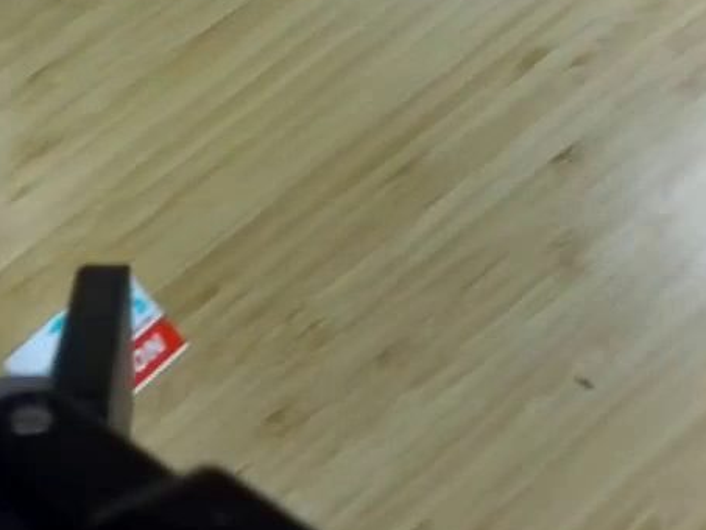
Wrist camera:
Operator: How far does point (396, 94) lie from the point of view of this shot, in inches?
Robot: 16.3
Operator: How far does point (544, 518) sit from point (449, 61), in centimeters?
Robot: 17.0
